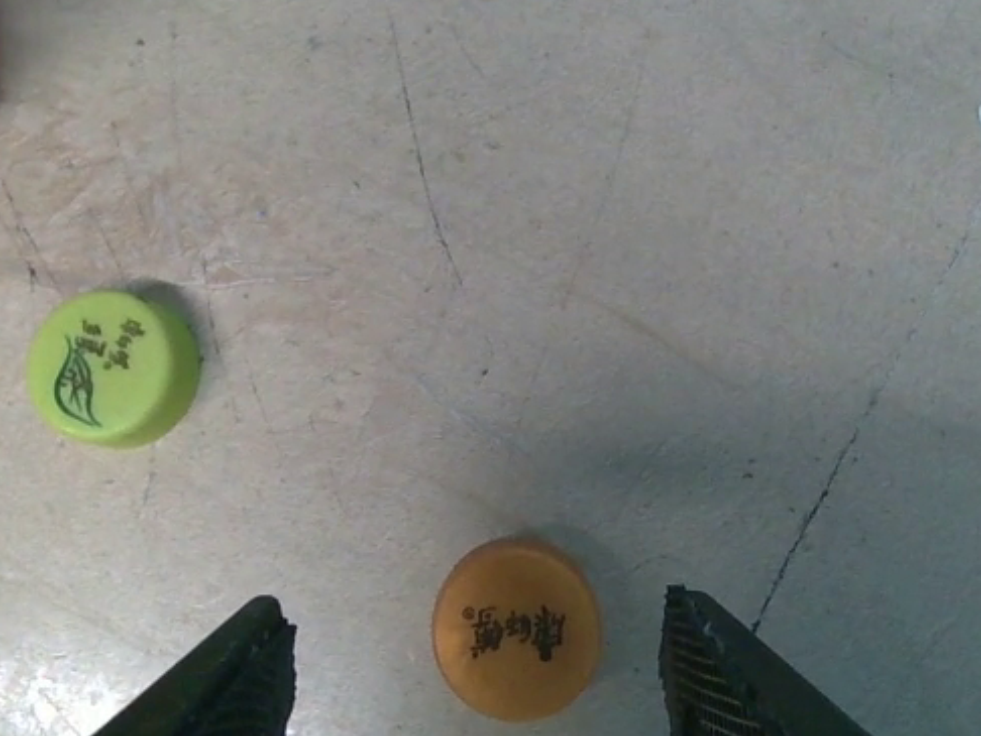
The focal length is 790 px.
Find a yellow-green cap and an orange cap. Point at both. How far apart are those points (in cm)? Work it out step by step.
Yellow-green cap: at (114, 372), depth ≈ 14.7 cm
Orange cap: at (517, 630), depth ≈ 13.3 cm
Offset across the image ≈ 8.6 cm
Depth offset = 14.7 - 13.3 = 1.4 cm
Straight-line distance = √(offset across the image² + depth offset²) = √(8.6² + 1.4²) = 8.7 cm
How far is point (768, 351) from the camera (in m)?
0.148
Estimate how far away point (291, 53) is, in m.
0.165
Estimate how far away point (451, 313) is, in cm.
15.4
